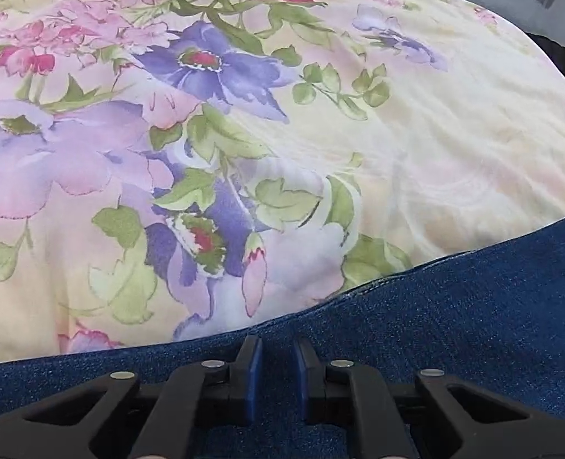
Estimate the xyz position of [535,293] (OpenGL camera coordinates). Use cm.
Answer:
(12.7, -3.1, -17.8)

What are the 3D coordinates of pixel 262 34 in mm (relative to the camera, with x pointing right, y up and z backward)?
(-15, 152, -296)

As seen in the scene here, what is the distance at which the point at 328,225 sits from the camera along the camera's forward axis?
0.194m

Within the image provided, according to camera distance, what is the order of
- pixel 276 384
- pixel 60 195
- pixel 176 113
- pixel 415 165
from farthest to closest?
pixel 415 165, pixel 176 113, pixel 60 195, pixel 276 384

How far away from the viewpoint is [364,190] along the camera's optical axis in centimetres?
21.5

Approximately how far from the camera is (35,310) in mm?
134

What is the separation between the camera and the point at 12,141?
176mm

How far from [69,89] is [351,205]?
0.173 m

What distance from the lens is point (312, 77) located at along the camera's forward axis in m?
0.276

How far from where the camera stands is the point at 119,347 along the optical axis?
0.137 m

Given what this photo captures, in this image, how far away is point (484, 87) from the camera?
1.121ft

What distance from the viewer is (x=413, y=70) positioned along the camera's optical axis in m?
0.315

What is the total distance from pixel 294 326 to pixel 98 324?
7.2 centimetres

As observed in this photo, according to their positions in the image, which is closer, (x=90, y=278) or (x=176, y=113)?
(x=90, y=278)

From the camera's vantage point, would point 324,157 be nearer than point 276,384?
No

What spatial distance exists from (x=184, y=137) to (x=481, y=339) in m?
0.171

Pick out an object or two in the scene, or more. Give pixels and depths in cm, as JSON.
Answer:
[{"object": "floral bedspread", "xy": [216, 127], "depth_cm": 21.7}]

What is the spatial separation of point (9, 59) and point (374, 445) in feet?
0.944
